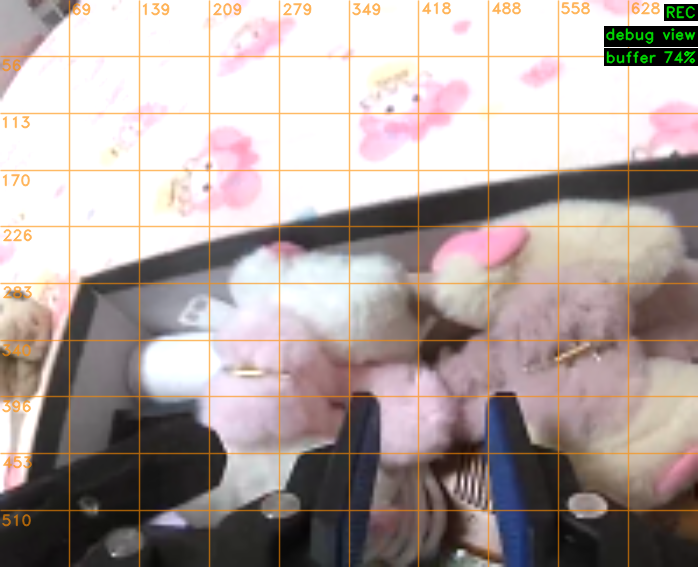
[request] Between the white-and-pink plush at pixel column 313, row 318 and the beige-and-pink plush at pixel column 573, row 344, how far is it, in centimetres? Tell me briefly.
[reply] 8.2cm
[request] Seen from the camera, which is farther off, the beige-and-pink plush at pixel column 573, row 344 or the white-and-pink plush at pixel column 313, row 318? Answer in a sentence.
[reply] The white-and-pink plush is deeper.
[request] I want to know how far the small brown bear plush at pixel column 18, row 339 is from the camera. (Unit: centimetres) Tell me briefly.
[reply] About 38.2cm from the camera.
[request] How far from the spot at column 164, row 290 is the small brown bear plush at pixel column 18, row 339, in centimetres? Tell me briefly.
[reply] Approximately 24.3cm.
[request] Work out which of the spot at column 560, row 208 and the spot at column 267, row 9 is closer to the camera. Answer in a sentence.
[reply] It's the spot at column 560, row 208.
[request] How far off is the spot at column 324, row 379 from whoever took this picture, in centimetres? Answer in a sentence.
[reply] The camera is 16.5cm from the spot at column 324, row 379.
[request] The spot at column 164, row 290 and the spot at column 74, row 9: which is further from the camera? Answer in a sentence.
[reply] The spot at column 74, row 9, it's more distant.
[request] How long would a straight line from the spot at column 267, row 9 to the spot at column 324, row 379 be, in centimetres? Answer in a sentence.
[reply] I get 45.9cm.
